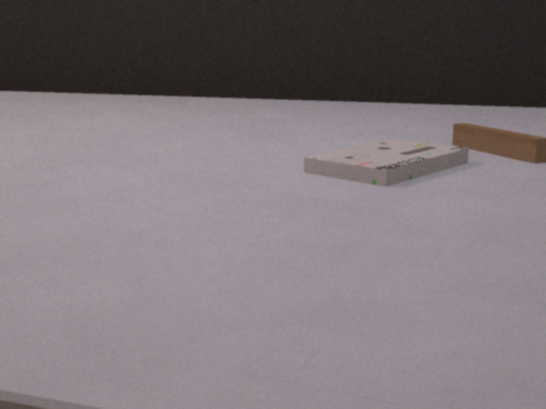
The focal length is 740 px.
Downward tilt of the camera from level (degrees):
14
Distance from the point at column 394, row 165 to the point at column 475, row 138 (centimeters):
15.0
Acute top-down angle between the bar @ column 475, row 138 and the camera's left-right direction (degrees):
64
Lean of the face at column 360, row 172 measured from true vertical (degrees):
0
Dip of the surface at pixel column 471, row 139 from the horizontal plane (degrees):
90
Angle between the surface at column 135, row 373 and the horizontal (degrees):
0
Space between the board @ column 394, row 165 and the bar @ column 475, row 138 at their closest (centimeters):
4.2
